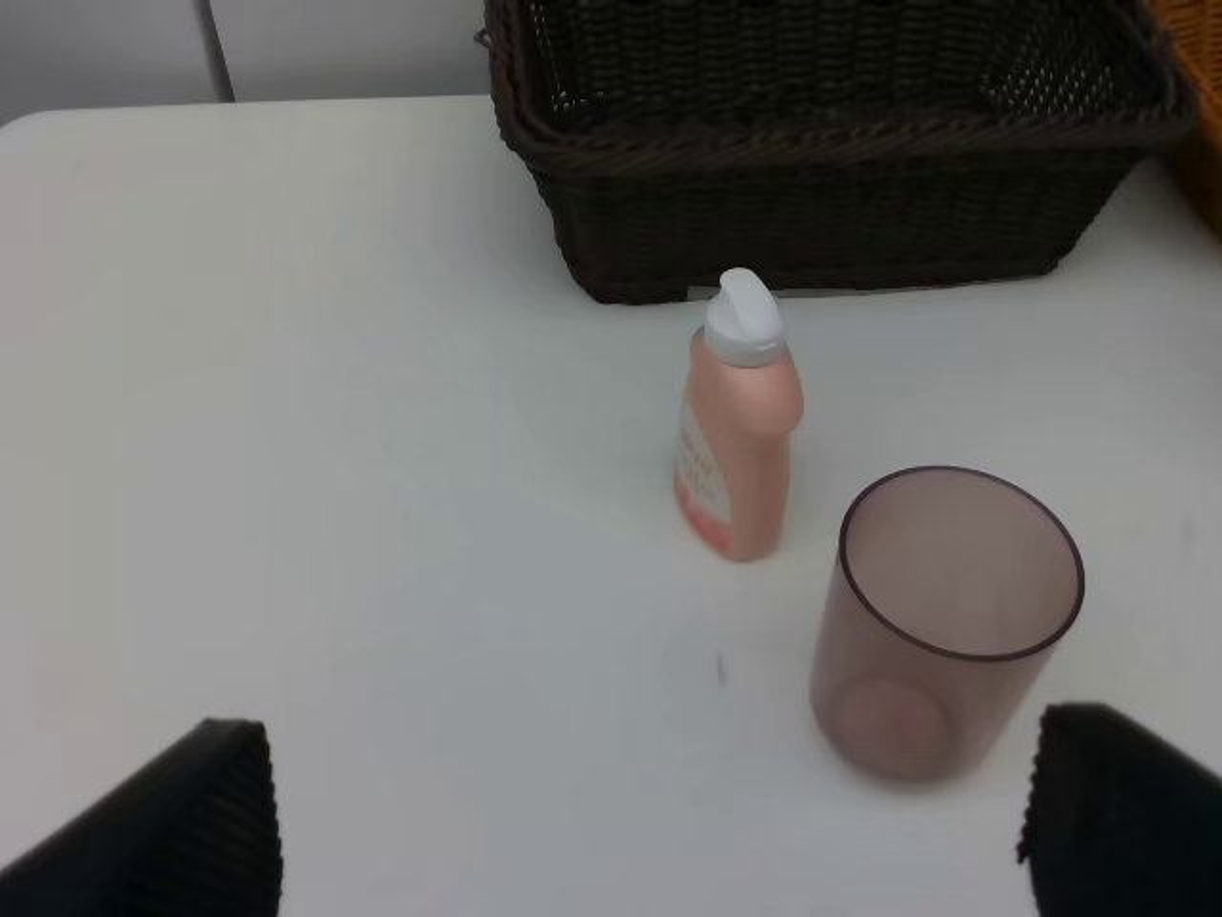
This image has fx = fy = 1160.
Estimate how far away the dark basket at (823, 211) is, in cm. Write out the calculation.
Real span ≈ 26.1 cm
Edge pixels: (516, 152), (1150, 152)
Span in the image = 1150 - 516 = 634 px
Distance = focal length * real span / span in the image = 1160 * 26.1 / 634 = 47.8 cm
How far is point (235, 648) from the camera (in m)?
0.436
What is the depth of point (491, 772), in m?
0.405
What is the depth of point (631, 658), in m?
0.435
